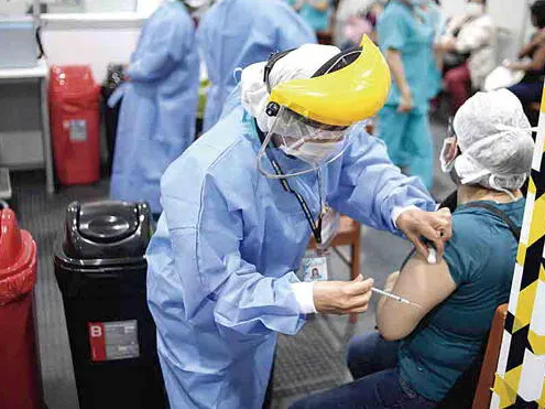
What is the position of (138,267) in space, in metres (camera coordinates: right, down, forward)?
(-0.38, 0.18, 2.16)

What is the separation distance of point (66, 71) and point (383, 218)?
317cm

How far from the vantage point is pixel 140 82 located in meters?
3.78

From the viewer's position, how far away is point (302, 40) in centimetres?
317

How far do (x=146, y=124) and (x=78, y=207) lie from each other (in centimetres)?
164

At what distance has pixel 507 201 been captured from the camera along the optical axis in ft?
5.95

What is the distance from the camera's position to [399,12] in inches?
169

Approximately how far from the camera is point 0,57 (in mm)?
4265

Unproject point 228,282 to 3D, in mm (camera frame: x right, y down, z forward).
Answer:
(-90, 160, 1546)

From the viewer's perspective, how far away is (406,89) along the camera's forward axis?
4391 mm

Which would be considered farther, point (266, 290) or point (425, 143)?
point (425, 143)

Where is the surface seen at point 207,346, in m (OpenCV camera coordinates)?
(-0.15, 0.33, 1.76)

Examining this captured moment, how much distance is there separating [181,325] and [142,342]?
535mm

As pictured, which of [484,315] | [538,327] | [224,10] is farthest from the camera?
[224,10]

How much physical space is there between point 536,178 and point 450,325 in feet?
1.81

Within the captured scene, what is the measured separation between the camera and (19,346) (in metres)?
2.25

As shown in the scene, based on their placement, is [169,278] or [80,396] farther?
[80,396]

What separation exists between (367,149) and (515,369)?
713mm

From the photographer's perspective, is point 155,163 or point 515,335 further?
point 155,163

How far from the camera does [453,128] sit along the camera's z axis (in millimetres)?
1904

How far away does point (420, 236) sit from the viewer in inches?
69.0

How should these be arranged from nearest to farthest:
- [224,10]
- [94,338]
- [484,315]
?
[484,315] < [94,338] < [224,10]

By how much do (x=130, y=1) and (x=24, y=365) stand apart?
3.12 meters
